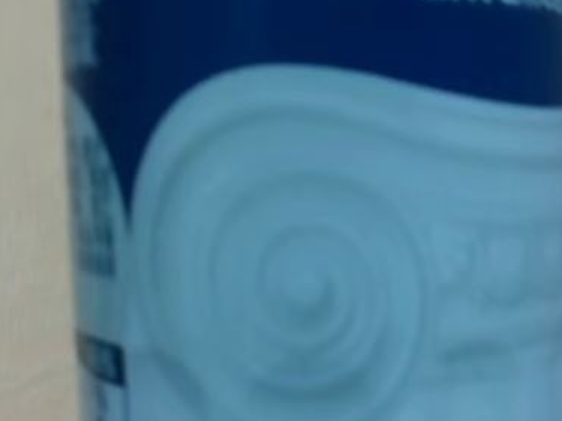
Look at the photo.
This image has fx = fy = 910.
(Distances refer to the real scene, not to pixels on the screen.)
Between the point at <57, 215> and the point at <27, 39>, the distance is 3 inches.
For the point at <27, 39> versus the point at <15, 376>, closer to the camera is the point at <15, 376>.
As the crow flies, the point at <26, 242> to the point at <15, 376> is 2 inches.
The point at <71, 384> lies at a distance from the point at <59, 239> of about 2 inches.
The camera sees the point at <59, 239> at a depth of 12 inches.
The point at <26, 242> lies at roughly 12 inches from the camera.
